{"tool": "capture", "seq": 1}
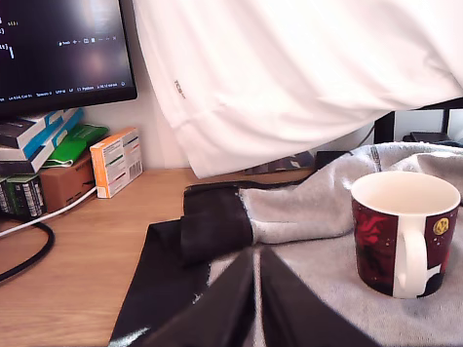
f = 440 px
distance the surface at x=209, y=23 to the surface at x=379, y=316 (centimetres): 35
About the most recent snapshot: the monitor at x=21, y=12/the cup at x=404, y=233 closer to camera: cup
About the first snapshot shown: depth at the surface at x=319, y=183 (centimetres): 49
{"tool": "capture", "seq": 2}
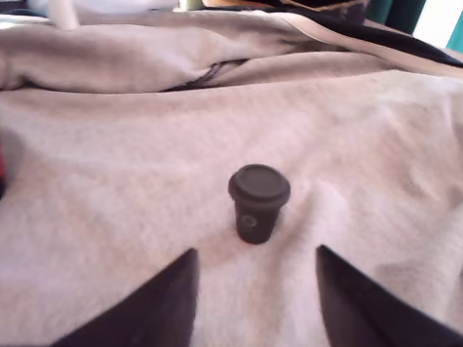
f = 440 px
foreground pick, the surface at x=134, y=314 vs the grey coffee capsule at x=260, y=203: surface at x=134, y=314
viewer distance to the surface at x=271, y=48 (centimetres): 42
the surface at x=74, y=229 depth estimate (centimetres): 25
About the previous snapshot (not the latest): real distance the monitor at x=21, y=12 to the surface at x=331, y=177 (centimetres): 42
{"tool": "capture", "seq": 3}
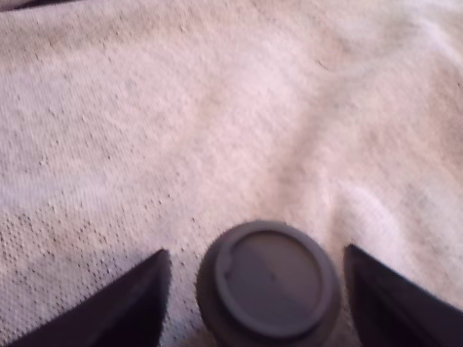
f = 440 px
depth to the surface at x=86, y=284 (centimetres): 14
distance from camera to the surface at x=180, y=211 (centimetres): 16
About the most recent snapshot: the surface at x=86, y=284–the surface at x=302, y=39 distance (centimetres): 16
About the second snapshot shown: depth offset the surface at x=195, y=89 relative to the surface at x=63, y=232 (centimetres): 13
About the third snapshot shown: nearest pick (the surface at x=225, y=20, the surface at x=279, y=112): surface at x=279, y=112
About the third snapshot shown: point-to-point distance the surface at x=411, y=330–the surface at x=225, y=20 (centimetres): 18
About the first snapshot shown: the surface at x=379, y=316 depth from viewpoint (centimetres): 34
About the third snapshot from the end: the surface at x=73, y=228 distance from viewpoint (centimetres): 54
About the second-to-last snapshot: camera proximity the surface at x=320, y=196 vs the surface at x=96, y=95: surface at x=320, y=196
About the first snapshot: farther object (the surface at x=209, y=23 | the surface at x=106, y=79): surface at x=106, y=79
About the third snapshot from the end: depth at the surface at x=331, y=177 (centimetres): 49
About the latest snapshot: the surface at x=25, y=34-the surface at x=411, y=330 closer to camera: surface at x=411, y=330
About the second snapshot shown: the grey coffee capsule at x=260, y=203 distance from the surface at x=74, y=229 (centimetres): 11
